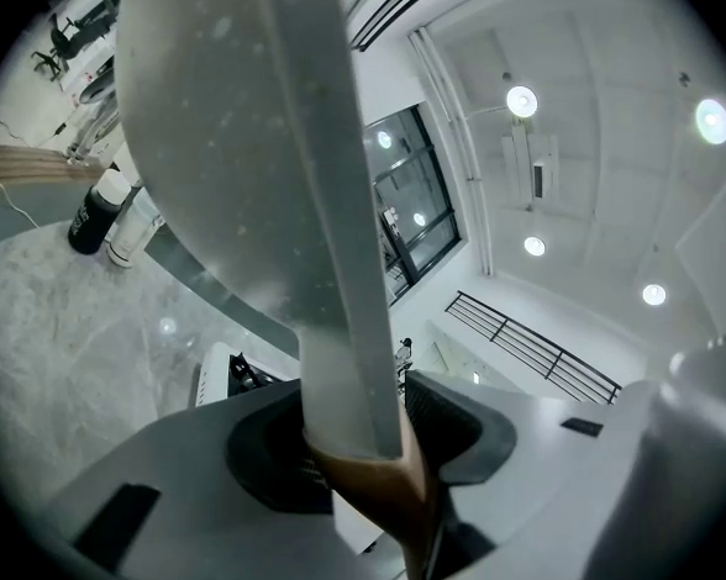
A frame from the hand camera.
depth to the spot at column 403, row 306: 4.07 m.
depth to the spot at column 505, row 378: 3.00 m.
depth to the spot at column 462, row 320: 4.31 m.
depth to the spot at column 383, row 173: 2.94 m.
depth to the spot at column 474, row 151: 2.64 m.
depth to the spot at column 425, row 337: 5.00 m.
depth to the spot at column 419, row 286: 4.17 m.
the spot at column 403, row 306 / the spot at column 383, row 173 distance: 2.75 m.
